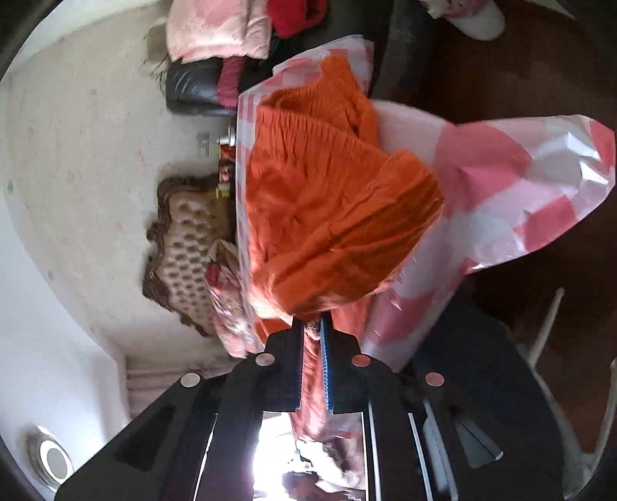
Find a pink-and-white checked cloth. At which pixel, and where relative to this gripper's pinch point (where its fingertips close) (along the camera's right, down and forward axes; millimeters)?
(501, 193), offset (99, -70, -36)

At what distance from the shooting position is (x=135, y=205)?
4.614ft

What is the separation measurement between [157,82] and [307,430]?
177.5cm

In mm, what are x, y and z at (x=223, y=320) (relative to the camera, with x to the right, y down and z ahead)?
(-719, 521, 1802)

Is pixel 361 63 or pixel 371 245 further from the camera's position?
pixel 361 63

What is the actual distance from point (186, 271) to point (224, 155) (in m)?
1.188

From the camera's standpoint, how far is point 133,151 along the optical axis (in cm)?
114.7

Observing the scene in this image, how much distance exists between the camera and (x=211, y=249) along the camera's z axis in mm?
1729

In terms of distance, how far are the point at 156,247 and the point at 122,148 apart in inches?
35.59

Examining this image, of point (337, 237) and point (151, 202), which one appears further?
point (151, 202)

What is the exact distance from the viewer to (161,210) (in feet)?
4.834

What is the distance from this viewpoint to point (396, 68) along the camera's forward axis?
1.796 ft

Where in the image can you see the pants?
(328, 200)

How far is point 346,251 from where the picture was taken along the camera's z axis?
0.292 ft

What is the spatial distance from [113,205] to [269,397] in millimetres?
1974

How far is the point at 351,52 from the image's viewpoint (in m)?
0.441

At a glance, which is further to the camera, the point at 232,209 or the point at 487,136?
the point at 232,209

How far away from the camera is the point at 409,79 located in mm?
591

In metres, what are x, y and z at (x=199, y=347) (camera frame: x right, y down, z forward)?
(-1.640, 1.335, 3.046)
